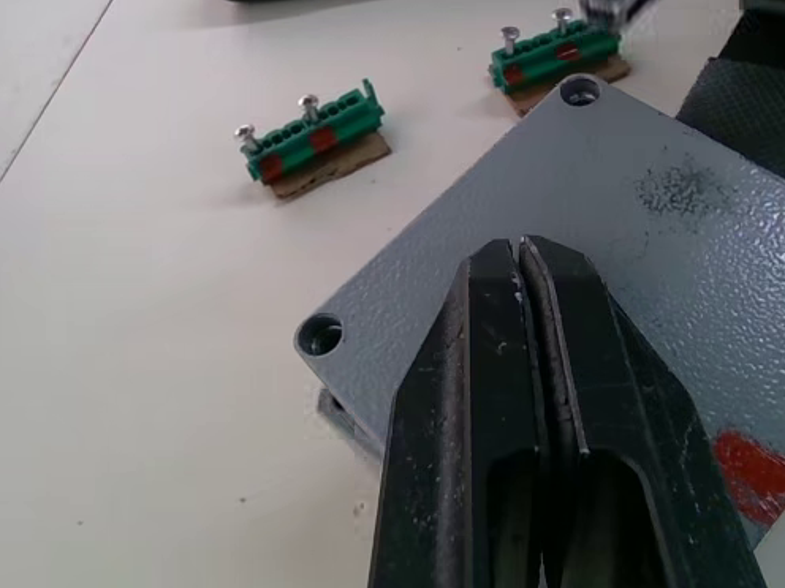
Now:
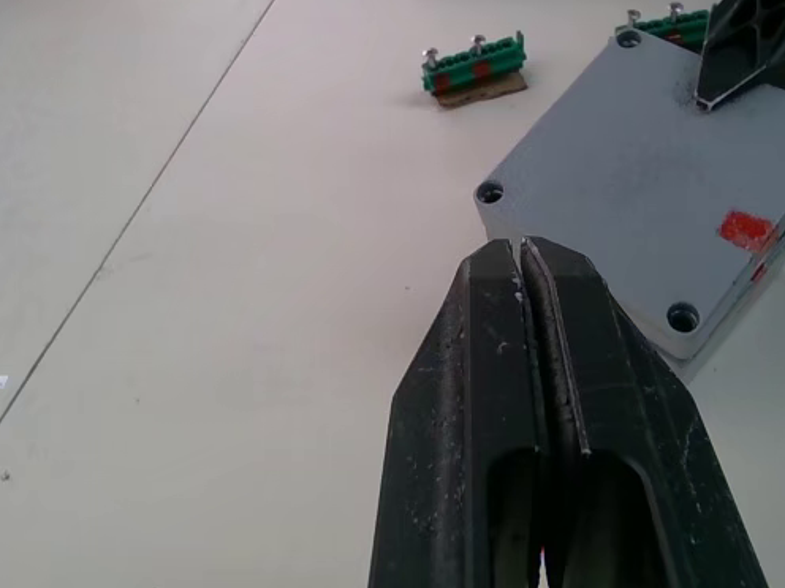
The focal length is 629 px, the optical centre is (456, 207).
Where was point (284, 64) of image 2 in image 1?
[69, 171]
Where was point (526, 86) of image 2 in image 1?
[389, 149]
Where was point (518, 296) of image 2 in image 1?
on the gripper
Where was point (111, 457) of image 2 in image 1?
out of view
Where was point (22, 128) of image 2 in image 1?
out of view
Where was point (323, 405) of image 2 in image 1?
out of view
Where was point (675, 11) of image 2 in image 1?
[563, 20]
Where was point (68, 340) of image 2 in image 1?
out of view
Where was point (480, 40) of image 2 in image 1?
[311, 102]
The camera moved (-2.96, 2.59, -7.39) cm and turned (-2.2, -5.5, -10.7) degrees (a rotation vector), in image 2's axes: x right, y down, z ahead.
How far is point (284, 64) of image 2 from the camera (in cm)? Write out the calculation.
In image 1: (69, 171)
Lens distortion: small
With the camera's turn undone = (69, 171) rotated by (2.2, 5.5, 10.7) degrees = (161, 87)
Shift in x = 161 - 284 = -123 px
Pixels from centre = 161 - 456 = -295 px
Depth = (focal length * move right - pixels from centre * move ahead) / shift = (629 * (-2.96) - (-295) * (-7.39)) / (-123) = (-1861.84 - 2180.05) / (-123) = -4041.89 / (-123) = 32.9 cm
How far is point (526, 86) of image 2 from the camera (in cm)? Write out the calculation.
In image 1: (389, 149)
Lens distortion: small
With the camera's turn undone = (389, 149) rotated by (2.2, 5.5, 10.7) degrees = (463, 119)
Shift in x = 463 - 526 = -63 px
Pixels from centre = 463 - 456 = 7 px
Depth = (focal length * move right - pixels from centre * move ahead) / shift = (629 * (-2.96) - 7 * (-7.39)) / (-63) = (-1861.84 - (-51.73)) / (-63) = -1810.11 / (-63) = 28.7 cm
